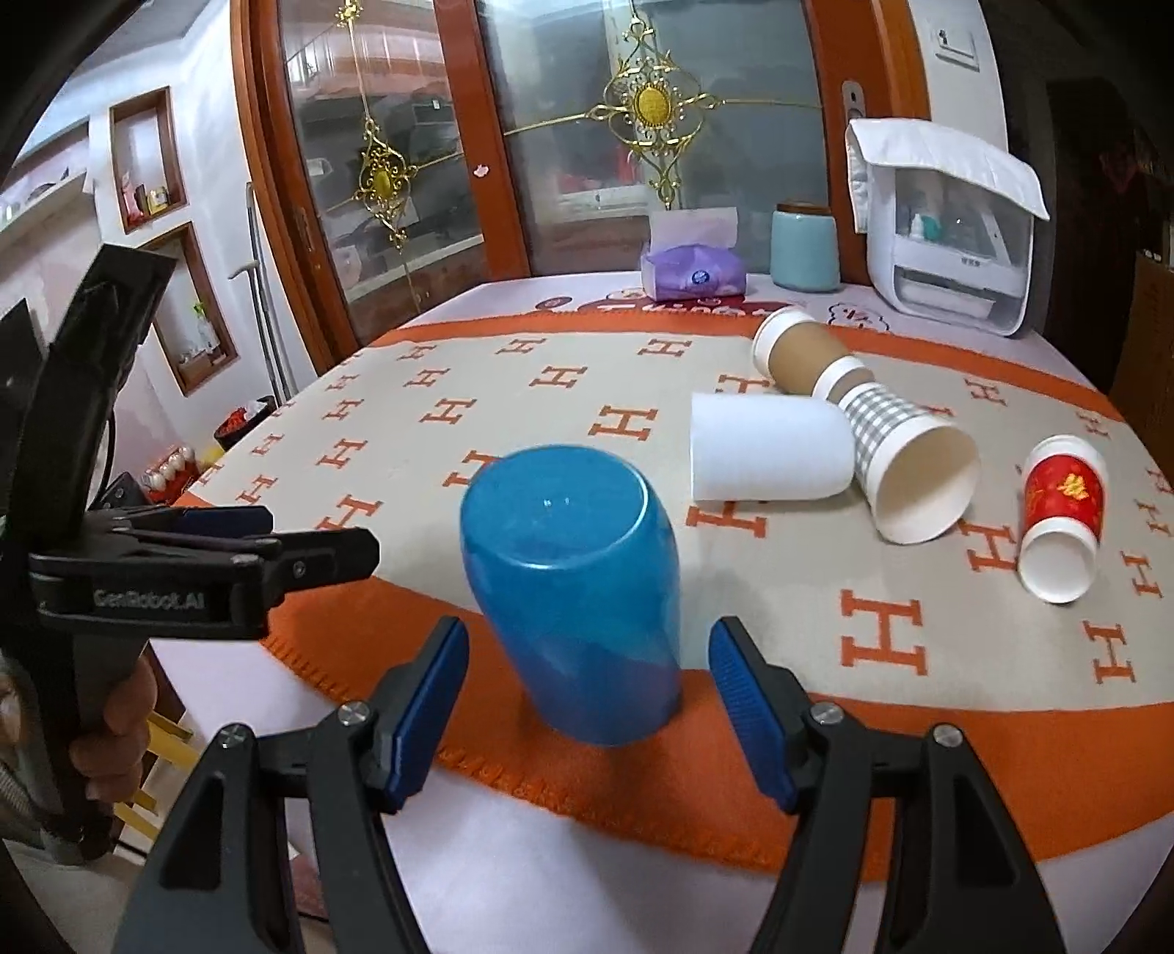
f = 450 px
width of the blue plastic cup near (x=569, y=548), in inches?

It's about 2.1 inches across.

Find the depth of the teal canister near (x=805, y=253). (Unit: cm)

Roughly 51.8 centimeters.

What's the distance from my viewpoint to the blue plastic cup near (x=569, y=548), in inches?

4.2 inches.

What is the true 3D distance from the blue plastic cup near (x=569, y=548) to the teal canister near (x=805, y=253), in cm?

Looks like 64.0 centimeters.

